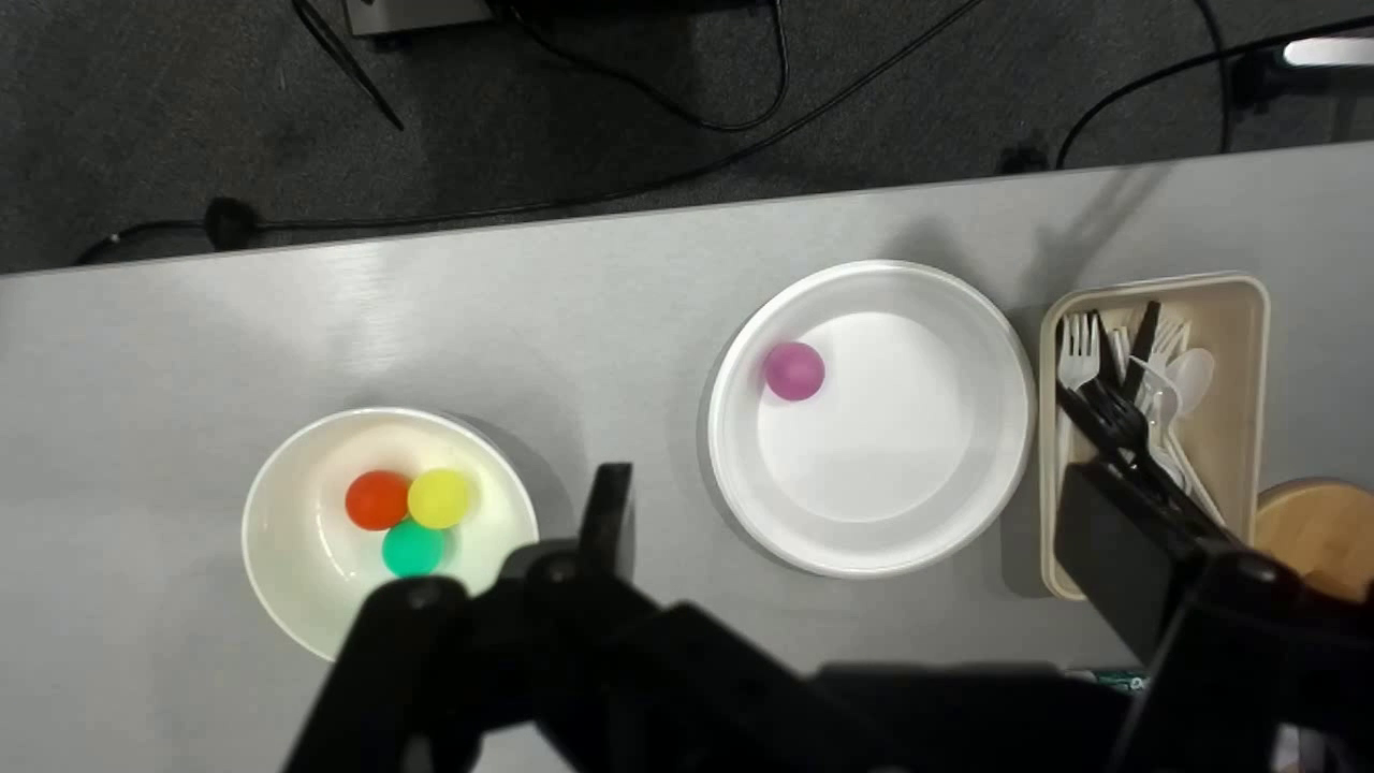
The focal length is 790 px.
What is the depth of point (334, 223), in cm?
121.2
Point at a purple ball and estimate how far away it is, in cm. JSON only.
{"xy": [794, 372], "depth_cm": 51.4}
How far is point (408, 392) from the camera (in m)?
0.53
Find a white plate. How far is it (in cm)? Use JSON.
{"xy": [891, 451], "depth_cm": 56.6}
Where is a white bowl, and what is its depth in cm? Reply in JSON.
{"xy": [302, 473], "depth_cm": 50.1}
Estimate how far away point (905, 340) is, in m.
0.55
